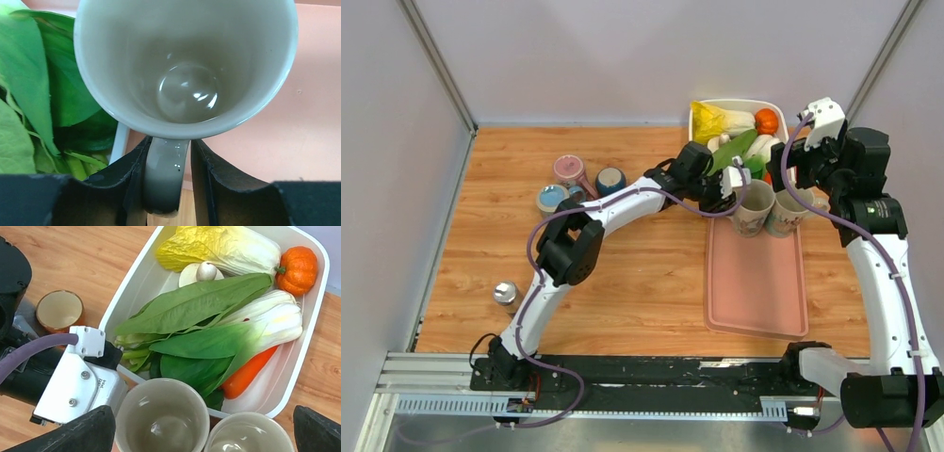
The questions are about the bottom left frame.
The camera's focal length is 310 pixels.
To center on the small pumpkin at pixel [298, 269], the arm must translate right.
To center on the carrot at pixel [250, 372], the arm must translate right.
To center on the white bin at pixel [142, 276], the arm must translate left.
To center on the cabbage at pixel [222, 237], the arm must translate right.
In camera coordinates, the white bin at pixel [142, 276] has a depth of forty-seven centimetres.
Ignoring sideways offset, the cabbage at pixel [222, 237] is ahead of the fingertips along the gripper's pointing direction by thirty-nine centimetres.
